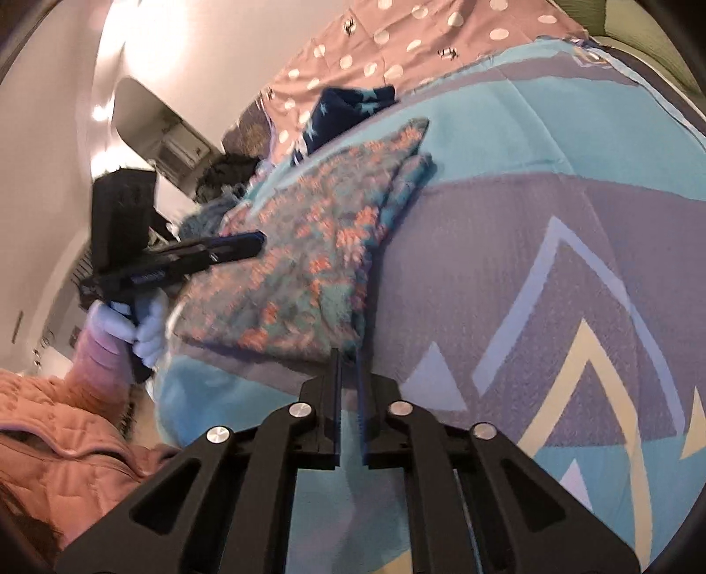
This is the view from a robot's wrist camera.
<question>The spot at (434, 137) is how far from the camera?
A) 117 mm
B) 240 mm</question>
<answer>B)</answer>
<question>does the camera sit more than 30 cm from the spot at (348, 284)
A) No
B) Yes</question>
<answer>A)</answer>
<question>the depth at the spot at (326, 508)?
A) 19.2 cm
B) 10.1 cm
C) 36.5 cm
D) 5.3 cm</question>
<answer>B)</answer>
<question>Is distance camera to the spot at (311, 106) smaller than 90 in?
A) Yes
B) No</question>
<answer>A)</answer>
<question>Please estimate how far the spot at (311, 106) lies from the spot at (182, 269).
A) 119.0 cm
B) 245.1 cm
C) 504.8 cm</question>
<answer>A)</answer>
